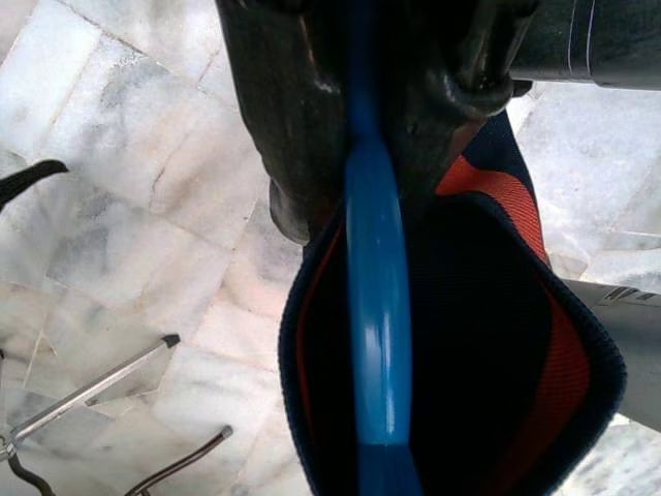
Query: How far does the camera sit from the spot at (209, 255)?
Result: Roughly 35.8 in.
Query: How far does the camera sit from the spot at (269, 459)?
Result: Roughly 44.7 in.
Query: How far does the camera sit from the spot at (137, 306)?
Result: Roughly 37.7 in.
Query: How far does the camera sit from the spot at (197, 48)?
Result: Roughly 29.6 in.
